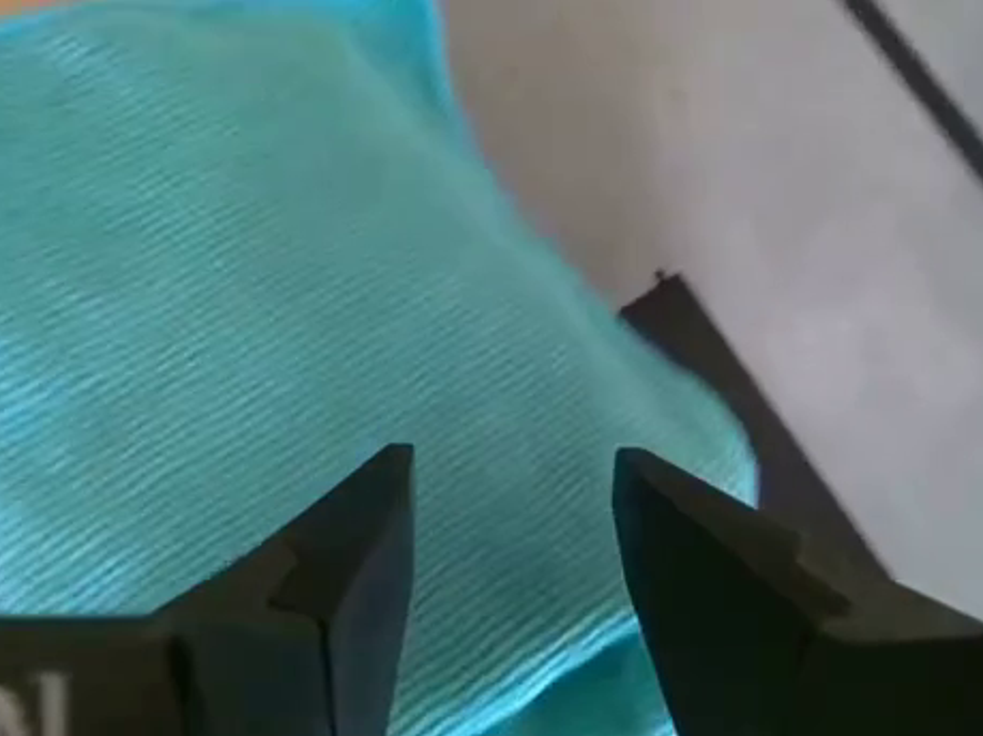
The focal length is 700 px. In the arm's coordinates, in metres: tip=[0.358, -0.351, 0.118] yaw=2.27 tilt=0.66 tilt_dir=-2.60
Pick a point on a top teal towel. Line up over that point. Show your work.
Top teal towel: at (150, 319)
Where the gripper would land: (495, 515)
Gap right in the image ≈ -0.066 m
Gap up in the image ≈ 0.036 m
Image right, in the arm's axes = (cos(yaw), sin(yaw)) = (cos(2.27), sin(2.27)) = (-0.644, 0.765)
Image up, in the arm's axes = (-sin(yaw), cos(yaw)) = (-0.765, -0.644)
Move = gap right · image right + gap up · image up = -0.066 · (-0.644, 0.765) + 0.036 · (-0.765, -0.644) = (0.015, -0.074) m
New position = tip + move = (0.358, -0.351) + (0.015, -0.074) = (0.373, -0.425) m
Length of the move = √(0.015² + (-0.074)²) = 0.076 m
Lined up before moving (within 0.02 m)? 0.076 ≥ 0.02, so no
